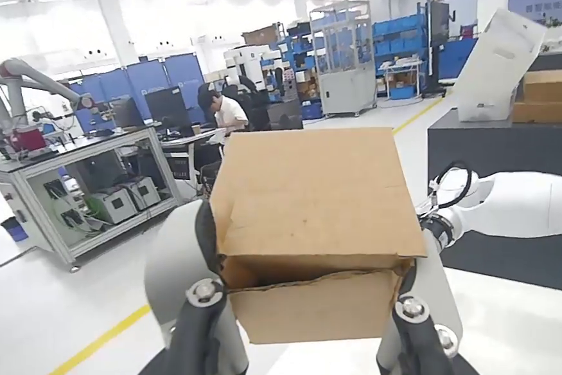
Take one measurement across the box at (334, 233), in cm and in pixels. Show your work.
Real size ~ 7.2 cm
Edge pixels: (217, 240), (420, 229)
Size in the image = sqrt((420 - 217)**2 + (240 - 229)**2) = 203 px
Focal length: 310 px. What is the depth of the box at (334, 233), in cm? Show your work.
Distance = focal length * real size / size in the image = 310 * 7.2 / 203 = 11.0 cm
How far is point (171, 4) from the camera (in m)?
6.91
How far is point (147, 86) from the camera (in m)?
5.75
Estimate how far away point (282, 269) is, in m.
0.11
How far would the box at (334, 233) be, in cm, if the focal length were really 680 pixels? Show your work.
Distance = focal length * real size / size in the image = 680 * 7.2 / 203 = 24.1 cm
